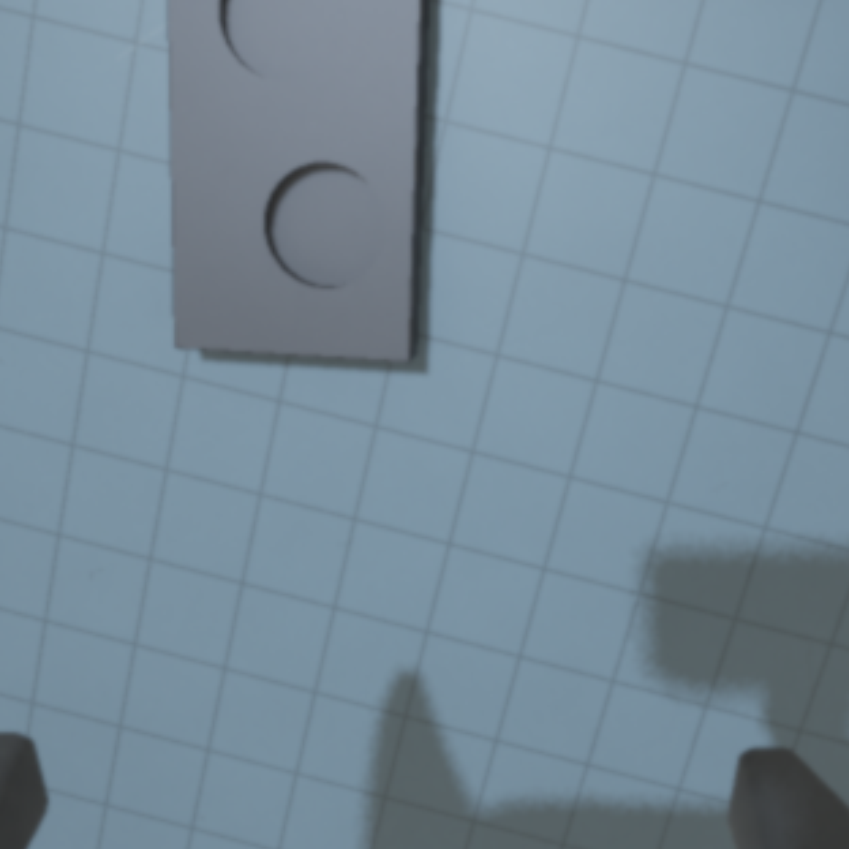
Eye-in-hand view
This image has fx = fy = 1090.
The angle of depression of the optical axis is 76°.
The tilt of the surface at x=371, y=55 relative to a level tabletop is 0°.
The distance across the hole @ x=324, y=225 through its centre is 0.029 m.
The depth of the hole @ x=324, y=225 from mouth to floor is 0.006 m.
